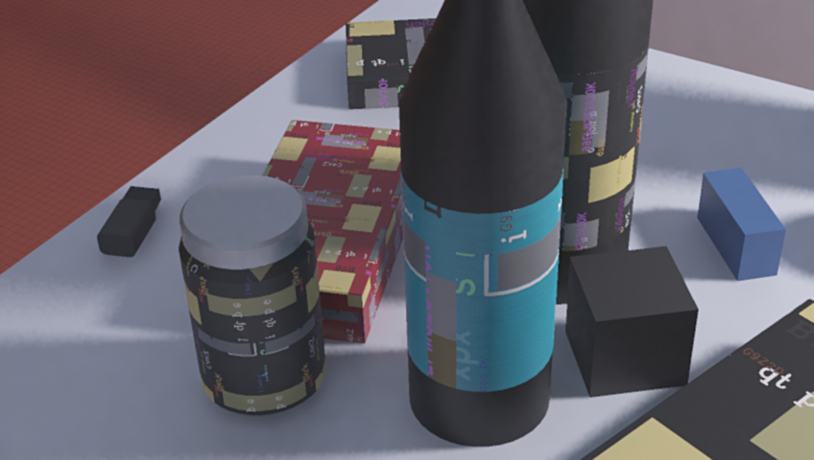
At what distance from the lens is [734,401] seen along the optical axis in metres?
0.63

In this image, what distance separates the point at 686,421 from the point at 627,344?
0.06 m

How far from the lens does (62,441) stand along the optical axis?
66.6 centimetres

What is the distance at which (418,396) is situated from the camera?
2.164 feet

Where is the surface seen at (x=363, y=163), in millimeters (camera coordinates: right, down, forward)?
(-28, -42, 801)

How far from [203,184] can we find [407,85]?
0.32 metres

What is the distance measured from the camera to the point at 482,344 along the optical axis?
61.2 centimetres

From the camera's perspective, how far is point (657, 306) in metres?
0.66

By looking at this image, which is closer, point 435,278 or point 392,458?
point 435,278

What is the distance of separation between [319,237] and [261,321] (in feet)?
0.39

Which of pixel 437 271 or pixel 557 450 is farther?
pixel 557 450

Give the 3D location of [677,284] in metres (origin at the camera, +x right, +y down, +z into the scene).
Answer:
(0.143, 0.029, 0.671)

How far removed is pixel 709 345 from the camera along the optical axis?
71.2 cm

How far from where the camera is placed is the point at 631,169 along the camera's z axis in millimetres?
710

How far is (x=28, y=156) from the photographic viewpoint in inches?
84.65

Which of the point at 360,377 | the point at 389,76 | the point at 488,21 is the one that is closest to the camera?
the point at 488,21

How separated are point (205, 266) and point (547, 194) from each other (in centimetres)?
17.2
